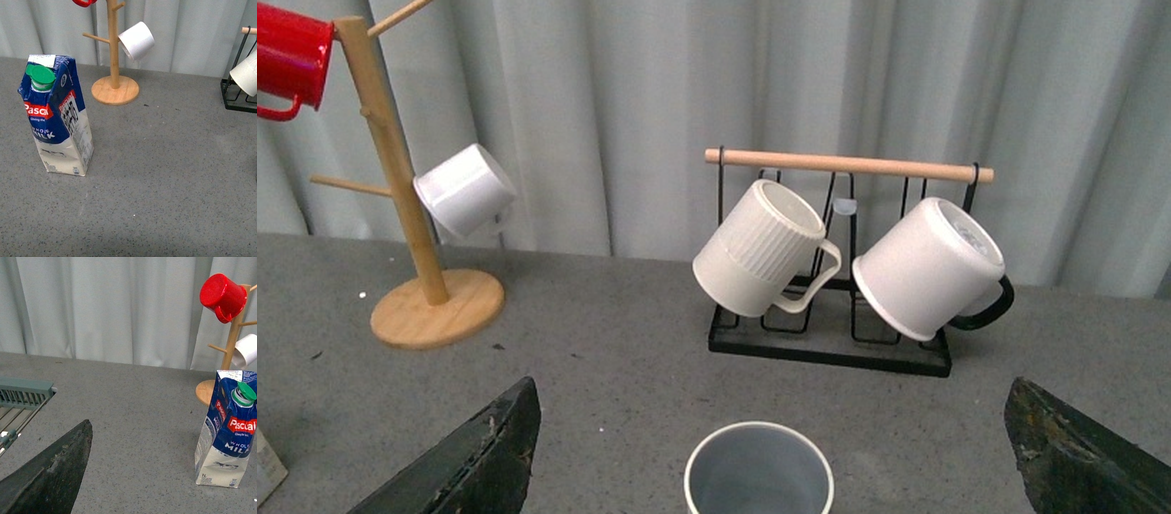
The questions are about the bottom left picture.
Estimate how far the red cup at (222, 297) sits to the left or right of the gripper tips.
4.2 in right
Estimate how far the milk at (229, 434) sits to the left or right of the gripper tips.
3.2 in right
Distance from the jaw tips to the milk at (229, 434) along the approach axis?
5.3 in
